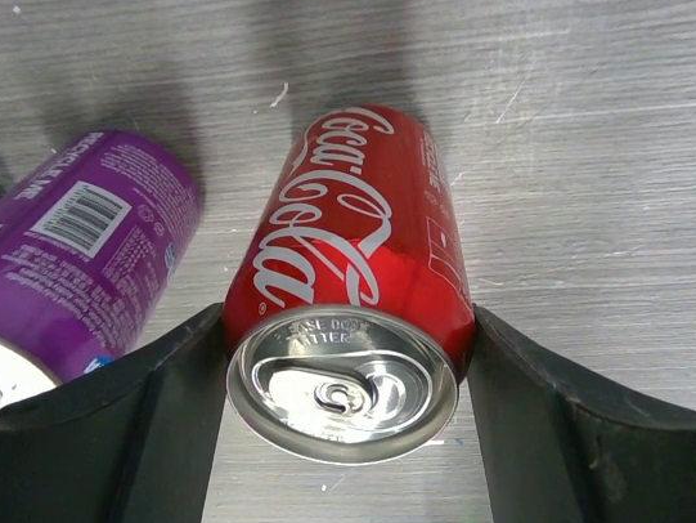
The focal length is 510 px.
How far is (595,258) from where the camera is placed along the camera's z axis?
0.784 ft

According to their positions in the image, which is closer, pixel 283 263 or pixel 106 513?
pixel 106 513

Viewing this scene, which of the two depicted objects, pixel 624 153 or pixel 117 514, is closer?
pixel 117 514

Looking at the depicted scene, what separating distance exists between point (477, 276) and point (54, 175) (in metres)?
0.186

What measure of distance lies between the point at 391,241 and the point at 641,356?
0.224 m

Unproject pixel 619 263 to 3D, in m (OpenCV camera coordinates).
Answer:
(0.130, 0.001, 0.240)

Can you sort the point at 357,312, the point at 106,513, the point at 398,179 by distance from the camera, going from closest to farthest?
the point at 106,513
the point at 357,312
the point at 398,179

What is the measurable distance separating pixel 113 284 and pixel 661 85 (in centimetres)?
20.9

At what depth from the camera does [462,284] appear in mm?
132

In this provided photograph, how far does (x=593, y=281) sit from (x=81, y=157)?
23.3cm

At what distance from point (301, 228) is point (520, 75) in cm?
11.8

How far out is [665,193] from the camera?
21.6 cm

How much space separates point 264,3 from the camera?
18.0 cm

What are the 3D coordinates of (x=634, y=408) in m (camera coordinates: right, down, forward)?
(0.041, 0.021, 0.071)

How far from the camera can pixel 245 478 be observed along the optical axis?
38.1cm

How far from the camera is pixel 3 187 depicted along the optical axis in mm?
237

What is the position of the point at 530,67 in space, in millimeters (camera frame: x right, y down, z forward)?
(69, -73, 187)

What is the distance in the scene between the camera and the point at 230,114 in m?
0.207

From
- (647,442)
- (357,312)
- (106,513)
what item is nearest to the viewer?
(647,442)

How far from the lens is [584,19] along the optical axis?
0.176 m

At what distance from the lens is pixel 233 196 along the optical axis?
0.758 feet

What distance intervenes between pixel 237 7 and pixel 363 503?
355 millimetres

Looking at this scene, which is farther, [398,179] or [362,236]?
[398,179]
